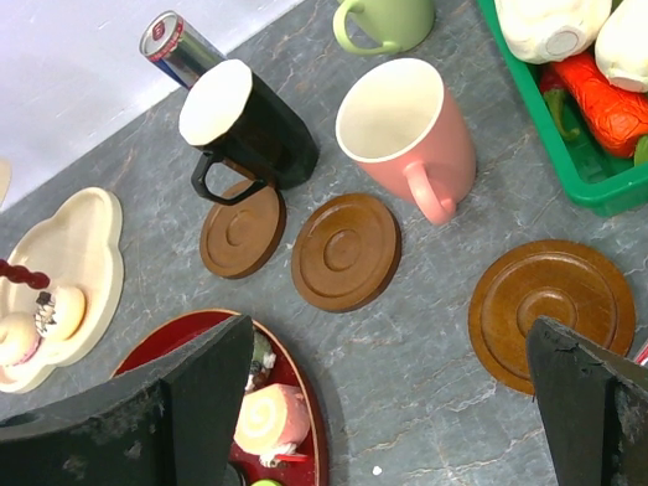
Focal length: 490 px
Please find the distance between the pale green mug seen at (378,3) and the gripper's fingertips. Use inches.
Roughly 14.6 inches
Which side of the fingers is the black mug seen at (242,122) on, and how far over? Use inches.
Left by 4.7 inches
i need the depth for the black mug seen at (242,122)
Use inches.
Roughly 15.6 inches
